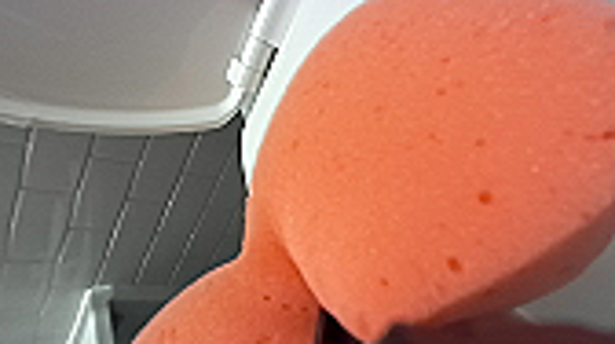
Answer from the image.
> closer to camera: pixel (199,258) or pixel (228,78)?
The closer one is pixel (228,78).
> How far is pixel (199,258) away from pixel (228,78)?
It comes to 61.2 centimeters.
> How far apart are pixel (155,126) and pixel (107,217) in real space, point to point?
That's roughly 45.9 centimeters.
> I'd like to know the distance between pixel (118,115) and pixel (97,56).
Somewhere around 4.5 centimeters.
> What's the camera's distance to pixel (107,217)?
It's about 62.4 centimeters away.
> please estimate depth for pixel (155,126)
Estimated at 26.4 centimeters.
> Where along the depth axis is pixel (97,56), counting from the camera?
It's about 23.4 centimeters away.
